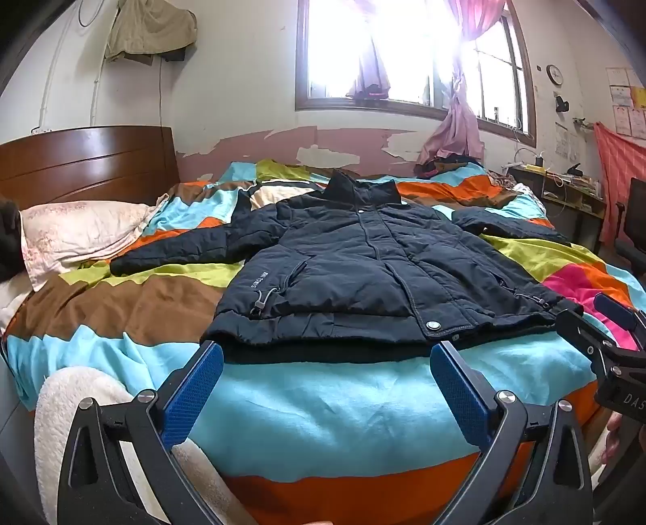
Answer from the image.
### Tell me the distance from the viewpoint to point [330, 87]. (in centimetres)
124.1

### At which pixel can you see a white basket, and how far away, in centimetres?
White basket not found.

### Locate a bright patchwork blanket with one point.
[323, 404]

### depth from camera for point [285, 245]
(in centimetres)
51.0

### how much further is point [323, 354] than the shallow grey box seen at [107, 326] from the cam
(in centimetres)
Shallow grey box not visible.

